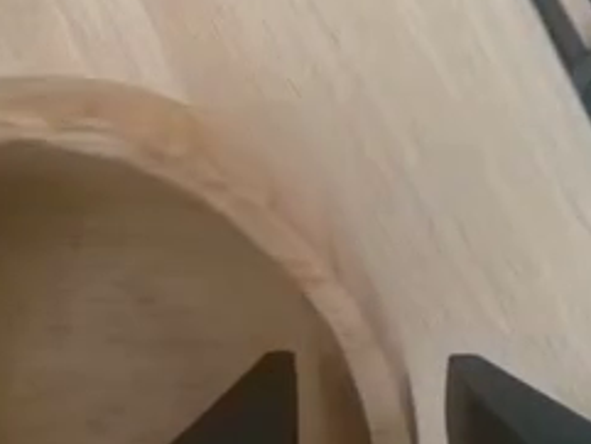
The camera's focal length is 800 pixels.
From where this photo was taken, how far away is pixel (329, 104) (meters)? Around 0.142 meters
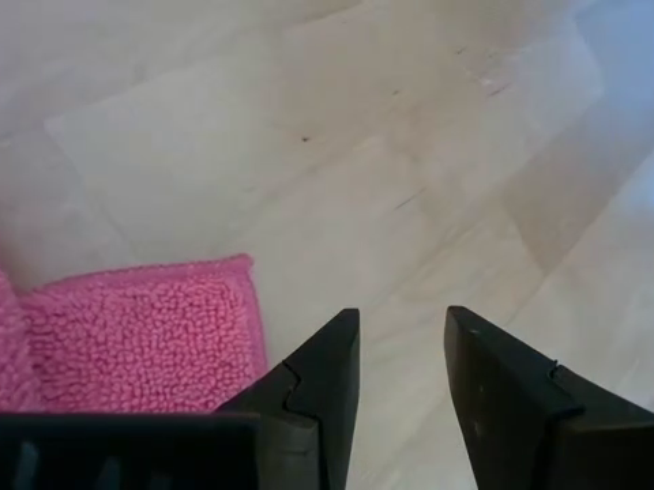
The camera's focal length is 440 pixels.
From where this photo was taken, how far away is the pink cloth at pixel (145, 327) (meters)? Around 0.106 meters
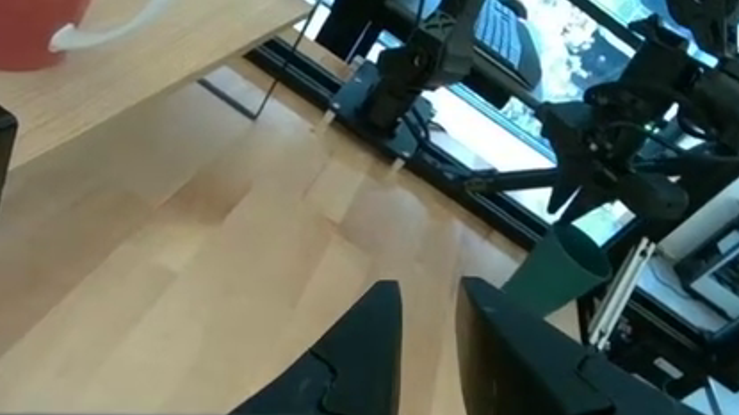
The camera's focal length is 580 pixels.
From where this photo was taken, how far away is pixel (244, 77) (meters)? Around 0.697 meters
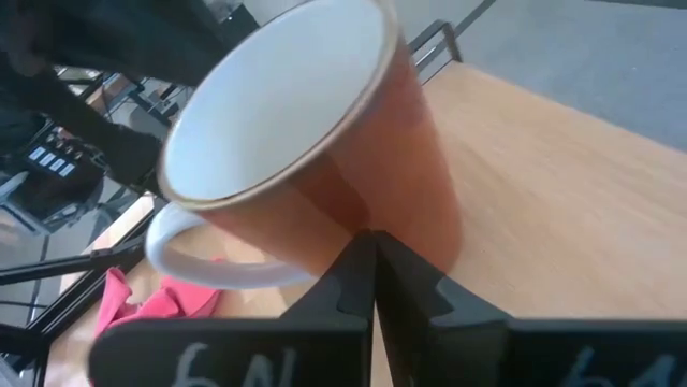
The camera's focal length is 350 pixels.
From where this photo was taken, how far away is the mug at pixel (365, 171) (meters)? Around 0.099 meters
